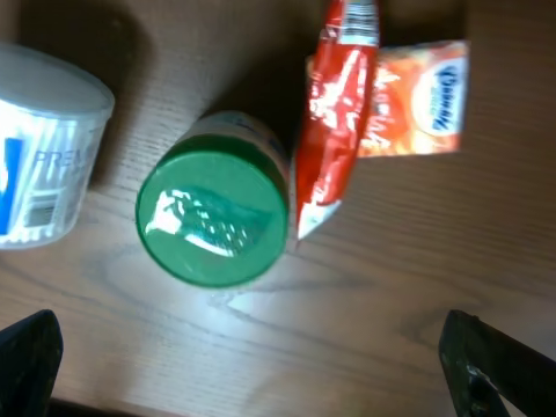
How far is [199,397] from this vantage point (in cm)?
32.2

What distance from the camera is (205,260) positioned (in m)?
0.16

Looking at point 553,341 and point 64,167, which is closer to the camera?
point 64,167

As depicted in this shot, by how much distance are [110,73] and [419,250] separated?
8.77 inches

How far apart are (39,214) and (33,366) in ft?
0.41

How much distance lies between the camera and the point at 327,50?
16.4 centimetres

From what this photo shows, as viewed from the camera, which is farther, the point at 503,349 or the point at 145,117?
the point at 145,117

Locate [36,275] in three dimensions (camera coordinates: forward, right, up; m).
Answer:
(0.273, -0.186, -0.051)

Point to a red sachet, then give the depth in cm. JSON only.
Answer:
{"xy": [335, 110], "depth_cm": 17.9}

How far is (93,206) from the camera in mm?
248

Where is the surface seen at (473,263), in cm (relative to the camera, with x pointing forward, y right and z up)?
(25.9, 12.8, -3.6)

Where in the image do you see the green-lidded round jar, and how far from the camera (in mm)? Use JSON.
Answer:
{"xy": [212, 217], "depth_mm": 152}

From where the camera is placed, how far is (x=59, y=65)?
196 millimetres

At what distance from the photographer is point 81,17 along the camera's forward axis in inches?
7.82

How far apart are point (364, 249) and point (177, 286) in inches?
5.35

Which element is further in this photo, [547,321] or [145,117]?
[547,321]

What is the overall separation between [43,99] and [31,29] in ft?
0.25

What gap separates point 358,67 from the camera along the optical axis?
0.547 feet

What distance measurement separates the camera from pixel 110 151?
23.1 cm

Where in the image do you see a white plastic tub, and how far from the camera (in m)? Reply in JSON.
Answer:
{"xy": [6, 146], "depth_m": 0.154}
